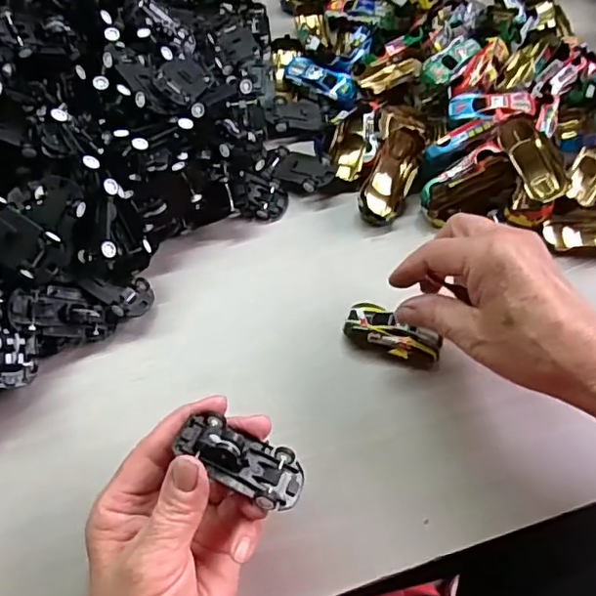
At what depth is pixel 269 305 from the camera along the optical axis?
389 millimetres

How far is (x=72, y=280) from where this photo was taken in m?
0.36

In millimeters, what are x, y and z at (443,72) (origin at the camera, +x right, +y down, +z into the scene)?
(115, -179, 458)

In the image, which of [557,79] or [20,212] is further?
[557,79]

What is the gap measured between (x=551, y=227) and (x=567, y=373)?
0.530 feet

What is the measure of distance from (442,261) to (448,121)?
17.8 centimetres

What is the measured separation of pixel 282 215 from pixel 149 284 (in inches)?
4.38

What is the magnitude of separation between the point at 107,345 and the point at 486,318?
238 mm

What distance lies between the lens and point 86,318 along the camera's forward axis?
0.36 m

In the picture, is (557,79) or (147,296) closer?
(147,296)

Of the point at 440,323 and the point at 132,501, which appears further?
the point at 440,323

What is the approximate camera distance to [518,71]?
0.46 metres

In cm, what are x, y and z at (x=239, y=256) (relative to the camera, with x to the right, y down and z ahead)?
(-4.1, -3.0, 40.9)

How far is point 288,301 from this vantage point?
389 millimetres

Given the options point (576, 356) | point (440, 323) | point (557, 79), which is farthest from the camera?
point (557, 79)

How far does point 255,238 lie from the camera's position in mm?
418

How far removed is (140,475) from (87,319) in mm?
123

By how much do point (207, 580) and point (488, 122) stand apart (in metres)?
0.34

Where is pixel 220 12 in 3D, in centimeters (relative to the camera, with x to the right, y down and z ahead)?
(-7.0, -25.8, 51.9)

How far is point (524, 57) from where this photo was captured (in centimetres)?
46.8

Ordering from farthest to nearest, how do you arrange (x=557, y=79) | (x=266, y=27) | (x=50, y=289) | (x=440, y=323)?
(x=266, y=27) > (x=557, y=79) > (x=50, y=289) > (x=440, y=323)

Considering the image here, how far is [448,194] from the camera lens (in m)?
0.42

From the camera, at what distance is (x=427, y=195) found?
40.9 cm
